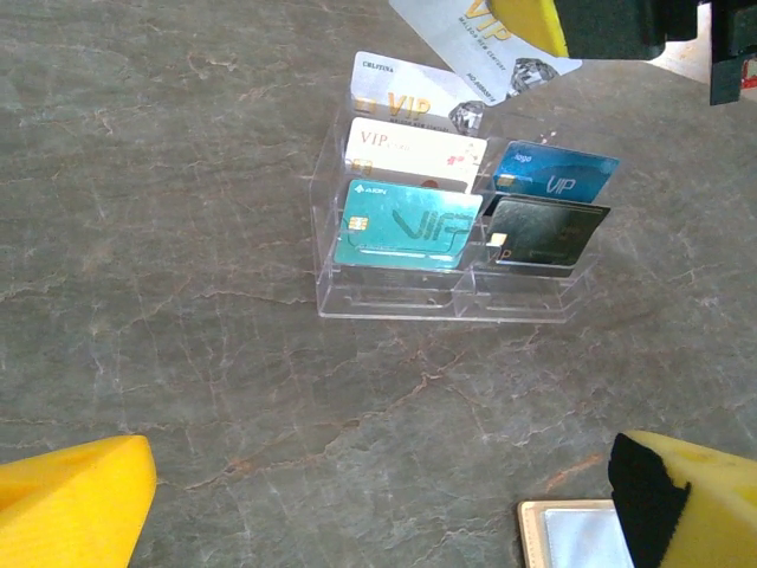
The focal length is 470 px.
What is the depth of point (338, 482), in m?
0.253
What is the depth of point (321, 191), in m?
0.318
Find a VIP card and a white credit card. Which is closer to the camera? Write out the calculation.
VIP card: pixel (542, 231), depth ~ 31.4 cm
White credit card: pixel (393, 153), depth ~ 26.8 cm
Comparison: 26.8 < 31.4
Answer: white credit card
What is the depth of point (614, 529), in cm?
28.8
